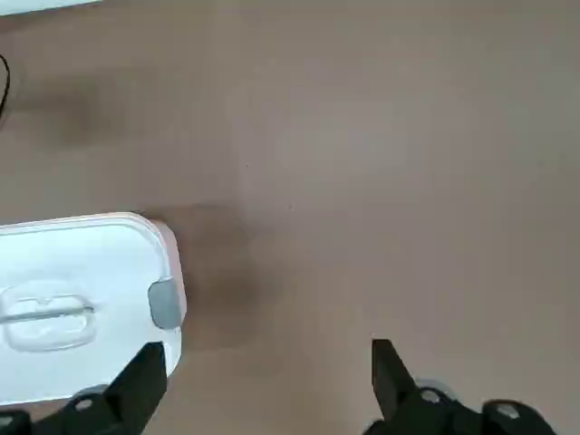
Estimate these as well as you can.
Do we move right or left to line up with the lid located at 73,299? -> left
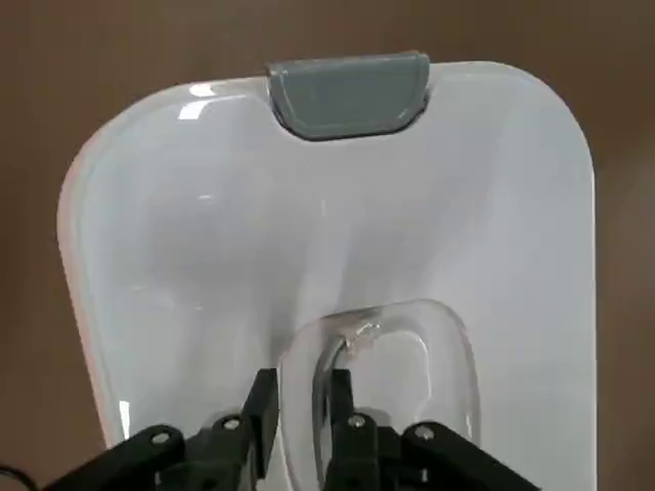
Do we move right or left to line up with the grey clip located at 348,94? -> right
